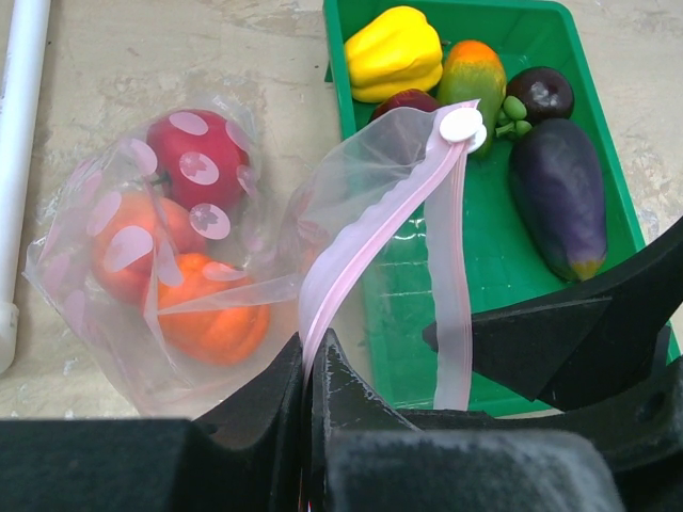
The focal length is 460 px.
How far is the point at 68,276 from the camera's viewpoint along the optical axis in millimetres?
263

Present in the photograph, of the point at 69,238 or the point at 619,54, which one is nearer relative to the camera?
the point at 69,238

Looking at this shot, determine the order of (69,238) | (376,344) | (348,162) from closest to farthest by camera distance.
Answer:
(348,162) < (69,238) < (376,344)

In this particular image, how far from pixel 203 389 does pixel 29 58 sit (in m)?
0.305

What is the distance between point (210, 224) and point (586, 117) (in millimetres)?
353

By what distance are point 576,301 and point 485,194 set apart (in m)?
0.280

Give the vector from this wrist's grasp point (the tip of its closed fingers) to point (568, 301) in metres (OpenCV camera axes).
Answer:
(0.095, -0.008, 0.026)

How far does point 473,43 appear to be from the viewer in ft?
1.410

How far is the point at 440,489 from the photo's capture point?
3.0 cm

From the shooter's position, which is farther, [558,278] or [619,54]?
[619,54]

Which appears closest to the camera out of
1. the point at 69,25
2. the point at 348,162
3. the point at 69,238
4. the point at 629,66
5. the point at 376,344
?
the point at 348,162

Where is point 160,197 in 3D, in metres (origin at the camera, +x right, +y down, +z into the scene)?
(-0.109, -0.035, 0.275)

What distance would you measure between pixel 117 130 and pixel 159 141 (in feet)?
0.429

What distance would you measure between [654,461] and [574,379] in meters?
0.108

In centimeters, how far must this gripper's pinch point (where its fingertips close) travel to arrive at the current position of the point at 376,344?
17.1

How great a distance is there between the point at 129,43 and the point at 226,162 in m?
0.207

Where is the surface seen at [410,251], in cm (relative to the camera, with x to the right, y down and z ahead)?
(6.0, -0.4, 40.4)

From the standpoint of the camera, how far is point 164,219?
269 millimetres

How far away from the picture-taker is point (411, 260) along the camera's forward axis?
40.1 centimetres

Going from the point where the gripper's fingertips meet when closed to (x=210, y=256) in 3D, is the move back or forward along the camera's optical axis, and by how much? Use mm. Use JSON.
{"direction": "forward", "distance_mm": 136}

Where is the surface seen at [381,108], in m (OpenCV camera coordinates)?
(0.033, -0.123, 0.383)

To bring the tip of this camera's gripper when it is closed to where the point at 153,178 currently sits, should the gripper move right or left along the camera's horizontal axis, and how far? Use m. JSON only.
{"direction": "left", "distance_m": 0.105}

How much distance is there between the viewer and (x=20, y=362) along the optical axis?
32.2 centimetres

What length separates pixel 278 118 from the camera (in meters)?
0.424

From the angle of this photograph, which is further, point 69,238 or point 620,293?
point 69,238

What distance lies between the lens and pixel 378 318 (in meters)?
0.318

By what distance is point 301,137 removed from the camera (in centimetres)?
42.2
